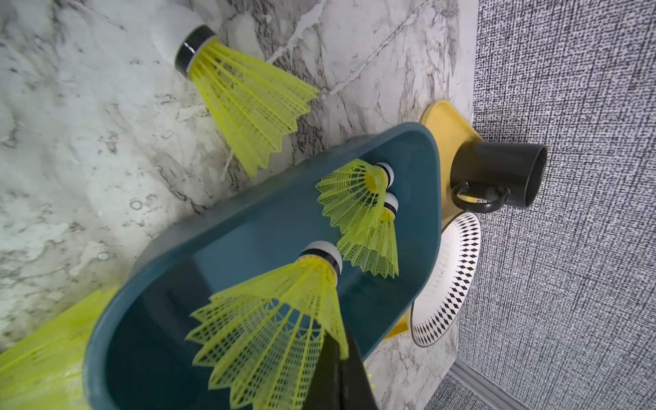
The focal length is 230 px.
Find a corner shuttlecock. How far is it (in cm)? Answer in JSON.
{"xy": [352, 188], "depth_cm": 20.8}
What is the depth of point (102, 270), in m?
0.126
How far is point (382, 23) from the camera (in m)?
0.204
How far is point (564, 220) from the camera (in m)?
0.368
